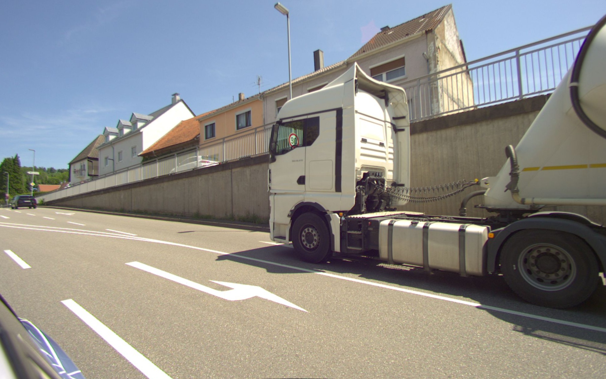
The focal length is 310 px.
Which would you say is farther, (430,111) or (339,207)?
(430,111)

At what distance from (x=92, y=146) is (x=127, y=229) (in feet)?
155

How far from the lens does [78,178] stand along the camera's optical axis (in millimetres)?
48699

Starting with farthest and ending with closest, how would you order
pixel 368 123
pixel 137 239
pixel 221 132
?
pixel 221 132, pixel 137 239, pixel 368 123

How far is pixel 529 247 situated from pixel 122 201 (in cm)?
2582

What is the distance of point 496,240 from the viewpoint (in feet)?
14.0

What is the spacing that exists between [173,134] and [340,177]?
3603cm

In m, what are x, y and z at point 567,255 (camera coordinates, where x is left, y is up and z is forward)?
(-3.40, -0.82, 3.98)

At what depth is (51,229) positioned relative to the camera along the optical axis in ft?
45.3

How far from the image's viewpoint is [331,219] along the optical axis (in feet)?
22.7

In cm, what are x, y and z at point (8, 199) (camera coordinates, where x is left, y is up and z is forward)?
(6258, -222, 6802)

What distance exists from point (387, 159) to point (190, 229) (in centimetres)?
1022

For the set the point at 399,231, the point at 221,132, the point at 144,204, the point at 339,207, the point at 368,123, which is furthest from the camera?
the point at 221,132

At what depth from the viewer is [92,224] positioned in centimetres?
1590

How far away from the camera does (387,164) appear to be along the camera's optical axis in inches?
211

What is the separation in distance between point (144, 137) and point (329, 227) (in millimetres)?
37063

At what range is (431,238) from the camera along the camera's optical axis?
483cm

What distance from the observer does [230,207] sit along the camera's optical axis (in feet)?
49.3

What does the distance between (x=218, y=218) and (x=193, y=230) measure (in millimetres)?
2811

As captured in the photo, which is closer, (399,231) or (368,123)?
(399,231)

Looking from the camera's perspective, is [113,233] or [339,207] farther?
[113,233]

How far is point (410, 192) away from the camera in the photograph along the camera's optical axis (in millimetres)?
6772

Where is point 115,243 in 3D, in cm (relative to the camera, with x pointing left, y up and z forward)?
(553, -162, 952)
